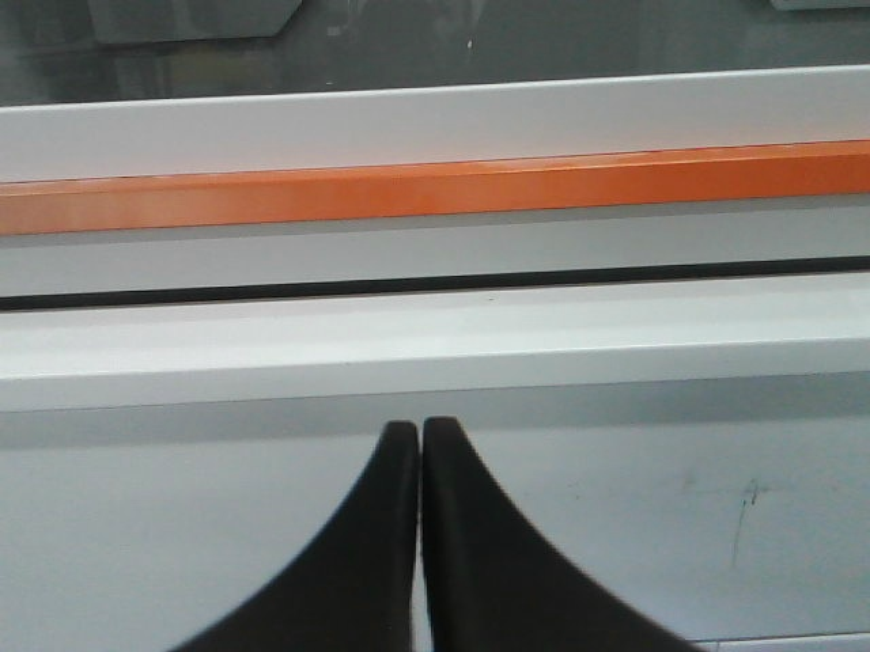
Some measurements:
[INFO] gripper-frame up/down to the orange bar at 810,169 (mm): up 10
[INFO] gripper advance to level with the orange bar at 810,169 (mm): 218
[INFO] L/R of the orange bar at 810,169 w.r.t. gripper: right
